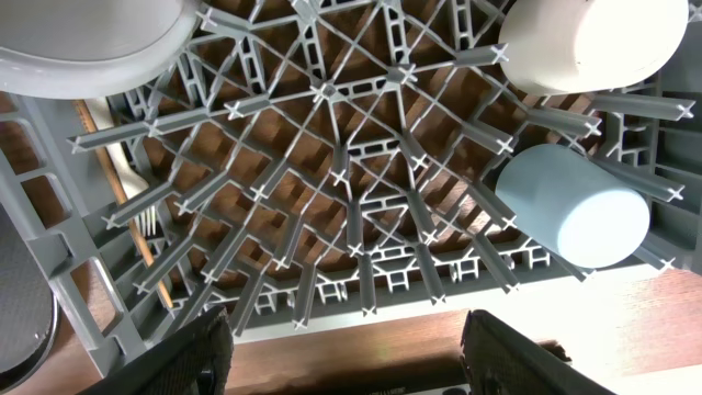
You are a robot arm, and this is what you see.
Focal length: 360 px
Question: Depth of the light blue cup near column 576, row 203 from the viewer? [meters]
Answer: About 0.225 meters.

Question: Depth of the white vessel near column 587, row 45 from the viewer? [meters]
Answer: About 0.190 meters.

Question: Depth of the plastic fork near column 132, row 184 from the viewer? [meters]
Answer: About 0.314 meters.

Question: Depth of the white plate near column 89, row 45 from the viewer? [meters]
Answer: About 0.185 meters.

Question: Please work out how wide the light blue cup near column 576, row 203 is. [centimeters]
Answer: About 6.7 centimeters.

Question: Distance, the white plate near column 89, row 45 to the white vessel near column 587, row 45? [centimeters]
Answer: About 26.5 centimeters.

